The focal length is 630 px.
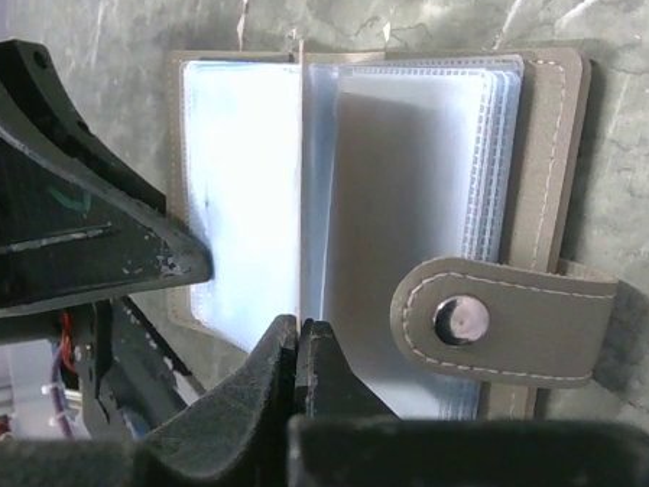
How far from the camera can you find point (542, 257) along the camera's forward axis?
0.424ft

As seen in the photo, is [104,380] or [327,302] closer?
[327,302]

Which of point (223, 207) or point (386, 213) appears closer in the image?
point (386, 213)

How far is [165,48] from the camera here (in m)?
0.300

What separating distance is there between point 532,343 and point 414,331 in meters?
0.023

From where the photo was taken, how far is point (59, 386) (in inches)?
20.06

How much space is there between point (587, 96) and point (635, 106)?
1.0cm

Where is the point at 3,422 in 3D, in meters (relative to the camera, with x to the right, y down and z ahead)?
(-0.407, 0.227, 0.787)

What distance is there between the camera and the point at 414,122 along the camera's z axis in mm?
147

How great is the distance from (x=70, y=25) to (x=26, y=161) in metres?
0.251

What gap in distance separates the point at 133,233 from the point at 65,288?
0.034 metres

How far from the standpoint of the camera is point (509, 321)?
0.389ft

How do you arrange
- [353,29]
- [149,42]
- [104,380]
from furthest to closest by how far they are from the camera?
[104,380] → [149,42] → [353,29]

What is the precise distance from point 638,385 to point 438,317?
41mm

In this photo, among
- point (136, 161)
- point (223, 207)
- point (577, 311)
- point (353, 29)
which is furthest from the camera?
point (136, 161)

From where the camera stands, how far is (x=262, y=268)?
204 mm

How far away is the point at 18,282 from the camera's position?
232 millimetres

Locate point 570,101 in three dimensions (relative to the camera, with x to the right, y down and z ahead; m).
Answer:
(0.048, -0.028, 0.122)

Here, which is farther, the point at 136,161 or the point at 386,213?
the point at 136,161

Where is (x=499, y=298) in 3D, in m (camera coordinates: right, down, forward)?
(0.033, 0.010, 0.118)

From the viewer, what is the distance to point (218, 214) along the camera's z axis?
21.8 centimetres

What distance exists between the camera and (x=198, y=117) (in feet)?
0.711

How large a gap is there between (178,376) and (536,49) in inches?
9.60
